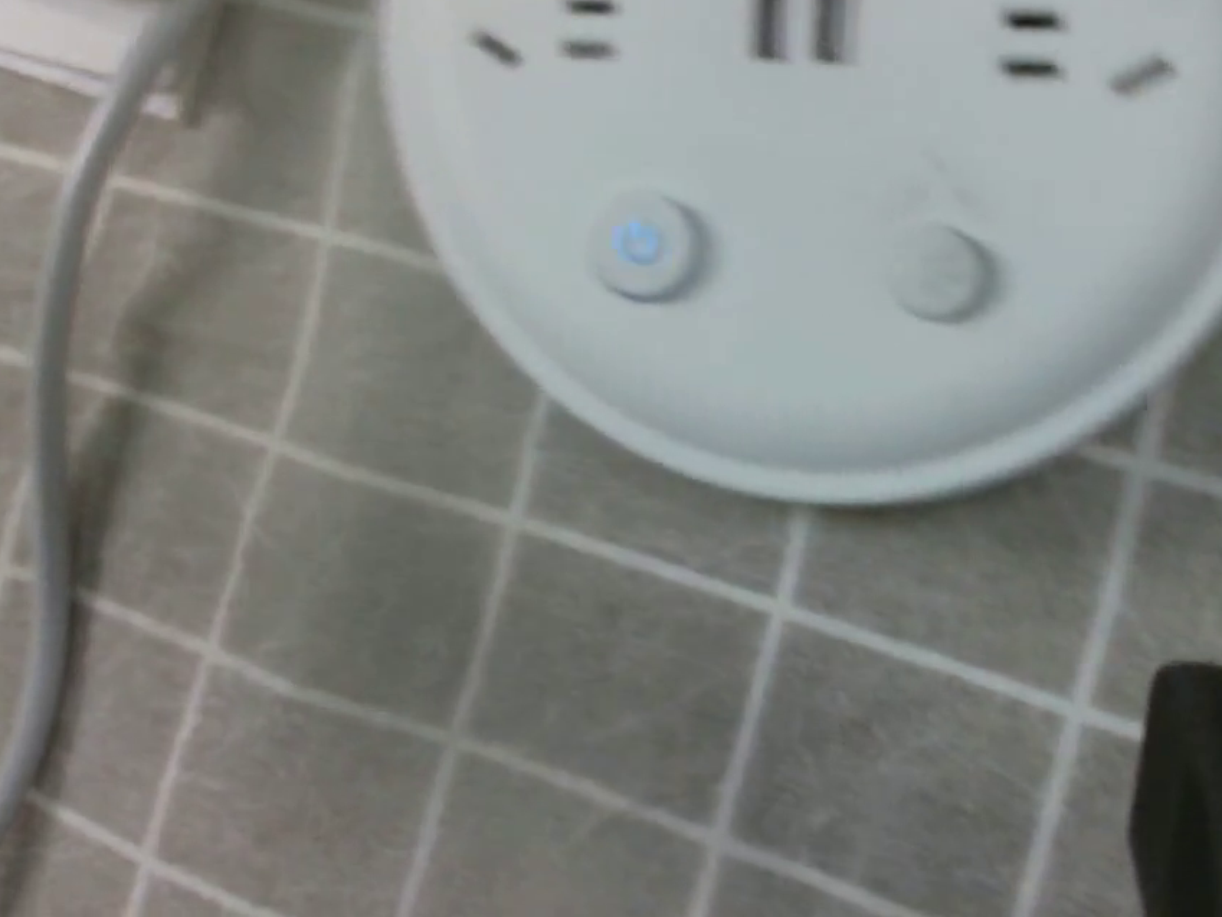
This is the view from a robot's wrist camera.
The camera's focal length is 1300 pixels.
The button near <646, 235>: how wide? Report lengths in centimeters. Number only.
1.6

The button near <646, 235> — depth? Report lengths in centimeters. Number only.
18.4

